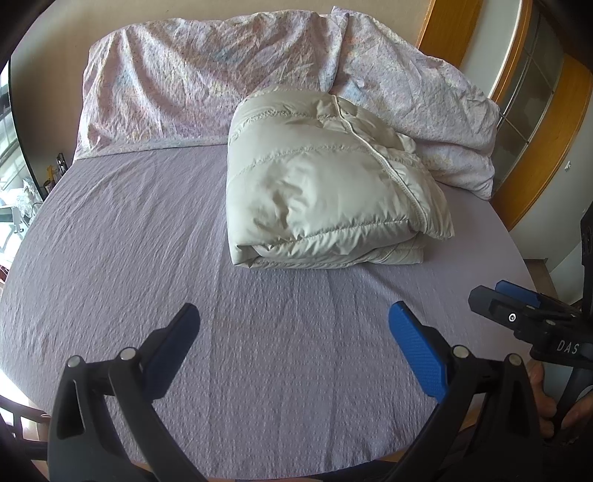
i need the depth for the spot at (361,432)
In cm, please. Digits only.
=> 15.8
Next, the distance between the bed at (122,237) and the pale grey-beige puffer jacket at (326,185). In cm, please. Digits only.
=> 26.0
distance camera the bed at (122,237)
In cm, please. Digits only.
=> 23.5
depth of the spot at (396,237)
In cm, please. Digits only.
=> 22.1
